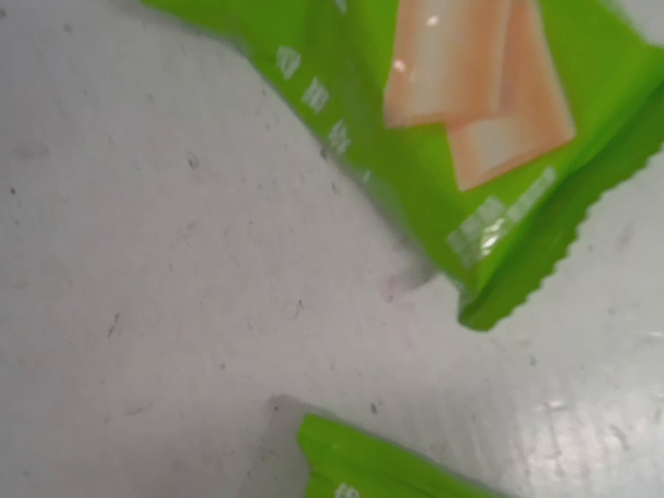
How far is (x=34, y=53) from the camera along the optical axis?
10.4 centimetres

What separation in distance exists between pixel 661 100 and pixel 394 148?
0.145 ft

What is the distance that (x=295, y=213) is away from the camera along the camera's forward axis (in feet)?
0.34

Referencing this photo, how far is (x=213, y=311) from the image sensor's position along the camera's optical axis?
104mm

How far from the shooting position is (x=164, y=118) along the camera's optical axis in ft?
0.34

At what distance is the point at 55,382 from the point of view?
103mm

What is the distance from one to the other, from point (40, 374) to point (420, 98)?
91mm

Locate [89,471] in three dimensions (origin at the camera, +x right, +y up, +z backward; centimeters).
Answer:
(-5.3, -4.5, -10.2)

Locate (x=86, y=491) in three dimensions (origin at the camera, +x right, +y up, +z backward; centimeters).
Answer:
(-5.4, -5.0, -10.2)

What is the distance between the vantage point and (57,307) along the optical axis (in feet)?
0.34

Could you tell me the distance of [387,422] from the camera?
103 millimetres

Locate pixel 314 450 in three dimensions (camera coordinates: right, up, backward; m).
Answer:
(-0.003, -0.036, -0.093)

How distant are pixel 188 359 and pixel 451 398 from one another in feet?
0.18

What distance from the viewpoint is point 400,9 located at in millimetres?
90

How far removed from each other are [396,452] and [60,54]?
98 mm

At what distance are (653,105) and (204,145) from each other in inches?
3.12

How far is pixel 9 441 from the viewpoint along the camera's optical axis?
10.2 cm

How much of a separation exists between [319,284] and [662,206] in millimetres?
67
